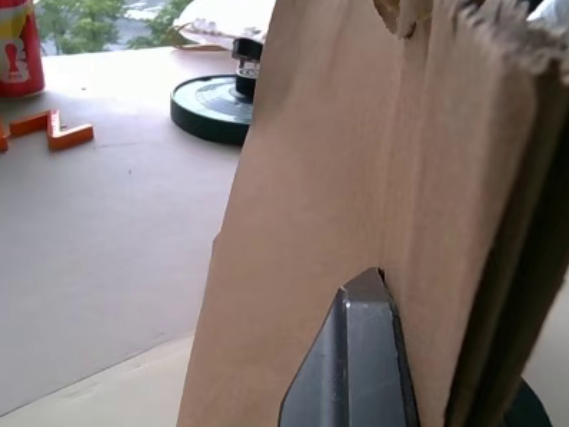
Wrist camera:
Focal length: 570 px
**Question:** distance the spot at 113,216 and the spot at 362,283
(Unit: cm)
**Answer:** approx. 23.1 cm

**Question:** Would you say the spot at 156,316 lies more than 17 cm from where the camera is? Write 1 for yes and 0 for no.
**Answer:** 1

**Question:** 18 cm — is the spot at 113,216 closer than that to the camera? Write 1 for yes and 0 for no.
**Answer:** 0

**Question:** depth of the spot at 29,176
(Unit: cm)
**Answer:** approx. 33.7 cm

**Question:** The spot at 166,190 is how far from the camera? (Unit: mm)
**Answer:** approx. 326 mm

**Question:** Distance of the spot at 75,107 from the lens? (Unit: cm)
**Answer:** approx. 44.1 cm

